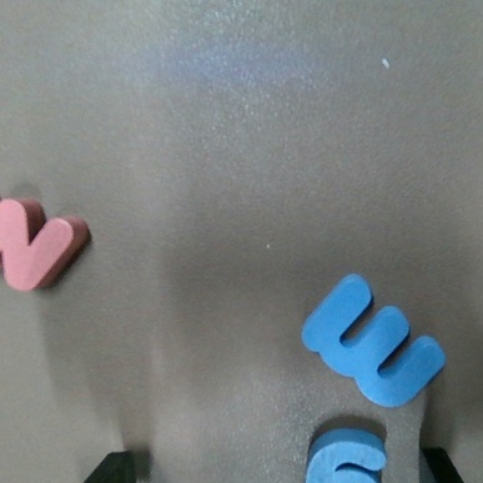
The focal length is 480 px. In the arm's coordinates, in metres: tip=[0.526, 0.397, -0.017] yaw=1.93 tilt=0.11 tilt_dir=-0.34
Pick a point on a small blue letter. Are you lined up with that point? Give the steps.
Small blue letter: pixel (346, 458)
Going straight down, the gripper lands at: (279, 456)
Gap right in the picture ~ 0.022 m
Gap up in the picture ~ 0.012 m
Picture right, in the arm's axes = (cos(yaw), sin(yaw)) = (cos(1.93), sin(1.93)) = (-0.352, 0.936)
Picture up, in the arm's axes = (-sin(yaw), cos(yaw)) = (-0.936, -0.352)
Move = gap right * picture right + gap up * picture up = 0.022 * (-0.352, 0.936) + 0.012 * (-0.936, -0.352) = (-0.019, 0.016) m
Target = tip + move = (0.526, 0.397) + (-0.019, 0.016) = (0.507, 0.413) m
Distance to move = sqrt((-0.019)**2 + 0.016**2) = 0.025 m
Lined up (within 0.02 m)? 0.025 >= 0.02, so no
